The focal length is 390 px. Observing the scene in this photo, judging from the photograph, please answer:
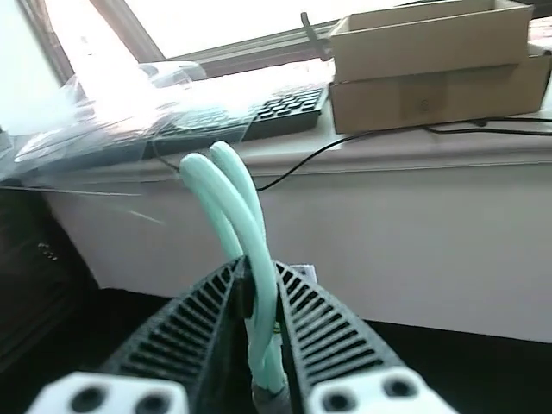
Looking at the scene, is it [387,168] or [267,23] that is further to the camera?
[267,23]

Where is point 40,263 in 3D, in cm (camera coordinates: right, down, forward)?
(-37.7, 10.0, 63.3)

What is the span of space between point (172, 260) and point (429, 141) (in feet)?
1.315

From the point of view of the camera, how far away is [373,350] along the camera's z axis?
3.51 inches

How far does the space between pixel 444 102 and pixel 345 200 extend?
0.129m

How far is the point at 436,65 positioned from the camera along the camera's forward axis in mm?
317

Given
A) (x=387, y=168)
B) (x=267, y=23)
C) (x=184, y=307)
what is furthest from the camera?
(x=267, y=23)

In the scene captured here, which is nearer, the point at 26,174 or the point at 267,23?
the point at 26,174

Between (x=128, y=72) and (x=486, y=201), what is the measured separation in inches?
21.63

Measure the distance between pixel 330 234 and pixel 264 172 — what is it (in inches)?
4.09

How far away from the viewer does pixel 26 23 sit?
0.572 metres

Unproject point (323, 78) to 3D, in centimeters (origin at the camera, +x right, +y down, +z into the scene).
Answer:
(6.3, -15.8, 50.1)

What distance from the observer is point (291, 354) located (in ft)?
0.298

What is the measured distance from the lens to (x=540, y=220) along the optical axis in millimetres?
349

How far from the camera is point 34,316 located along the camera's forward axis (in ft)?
2.056

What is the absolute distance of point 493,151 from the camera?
0.319 metres

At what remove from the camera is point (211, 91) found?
21.55 inches

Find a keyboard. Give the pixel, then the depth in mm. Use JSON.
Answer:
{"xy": [276, 107], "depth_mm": 434}
